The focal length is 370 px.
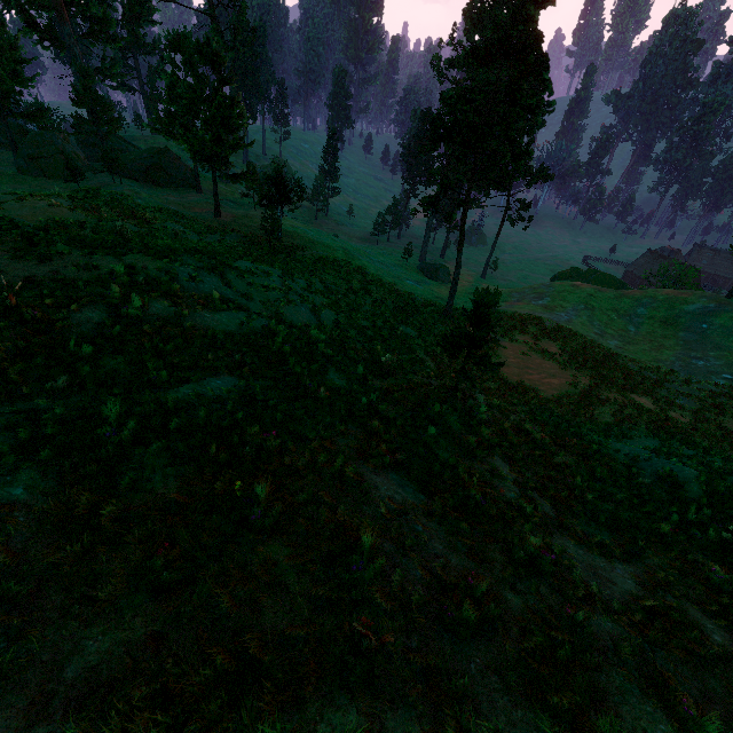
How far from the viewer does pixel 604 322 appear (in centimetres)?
4009

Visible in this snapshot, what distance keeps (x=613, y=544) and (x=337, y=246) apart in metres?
39.8

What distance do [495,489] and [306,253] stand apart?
31304 mm

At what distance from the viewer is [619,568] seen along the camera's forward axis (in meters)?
6.59

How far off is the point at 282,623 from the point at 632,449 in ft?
48.1

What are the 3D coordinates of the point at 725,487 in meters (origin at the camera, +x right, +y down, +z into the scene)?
(10.29, 3.46, 10.50)

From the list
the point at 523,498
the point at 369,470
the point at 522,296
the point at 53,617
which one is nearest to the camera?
the point at 53,617

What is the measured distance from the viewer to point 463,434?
986 centimetres

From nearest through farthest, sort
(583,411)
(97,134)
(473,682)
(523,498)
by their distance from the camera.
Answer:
(473,682), (523,498), (583,411), (97,134)

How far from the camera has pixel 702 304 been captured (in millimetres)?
39156

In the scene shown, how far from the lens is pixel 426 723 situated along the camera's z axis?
3.04m

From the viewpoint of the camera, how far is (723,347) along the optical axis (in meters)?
33.5

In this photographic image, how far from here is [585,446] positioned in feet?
41.5

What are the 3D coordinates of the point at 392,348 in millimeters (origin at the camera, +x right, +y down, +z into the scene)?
(1199, -826, 17047)

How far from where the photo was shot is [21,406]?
5852 mm

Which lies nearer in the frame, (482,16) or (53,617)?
(53,617)

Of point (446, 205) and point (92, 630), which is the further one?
point (446, 205)

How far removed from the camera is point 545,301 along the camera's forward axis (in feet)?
141

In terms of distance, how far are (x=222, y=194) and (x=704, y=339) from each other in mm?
61817

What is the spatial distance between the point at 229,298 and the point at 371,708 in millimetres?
13338

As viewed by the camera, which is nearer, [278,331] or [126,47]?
[278,331]

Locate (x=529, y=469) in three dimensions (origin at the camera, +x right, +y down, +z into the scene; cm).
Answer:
(451, 283, 1012)

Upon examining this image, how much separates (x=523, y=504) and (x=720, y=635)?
311cm
